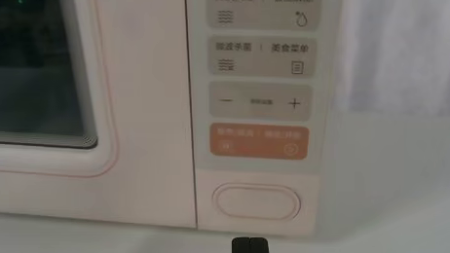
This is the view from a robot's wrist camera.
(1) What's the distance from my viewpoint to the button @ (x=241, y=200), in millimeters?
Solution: 253 mm
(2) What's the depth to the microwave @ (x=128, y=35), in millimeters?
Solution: 210 mm
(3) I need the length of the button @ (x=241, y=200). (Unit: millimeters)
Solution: 57 mm
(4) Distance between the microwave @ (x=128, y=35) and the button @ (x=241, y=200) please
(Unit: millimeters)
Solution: 126 mm
